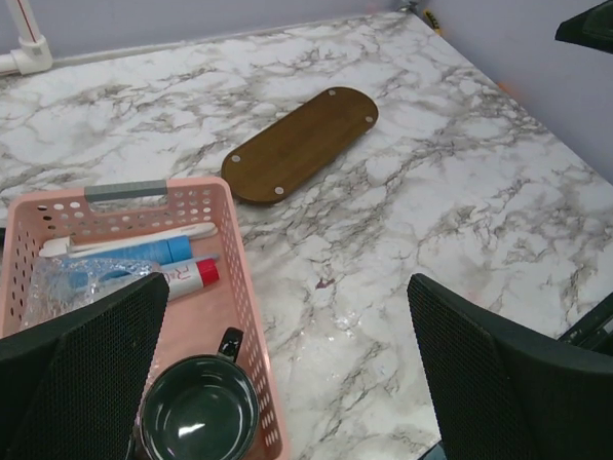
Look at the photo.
1. Judging by depth only, is the red-capped toothpaste tube near (184, 276) nearer to the viewer than the dark green mug near (197, 417)? (yes/no)
No.
2. Who's farther from the camera here, pixel (572, 404) or the basket near (235, 263)?
basket near (235, 263)
3. Range to the white toothbrush near (188, 231) in m?
0.475
4. Pixel (97, 452) vs pixel (581, 412): is the first one nearer the camera? (yes/no)
No.
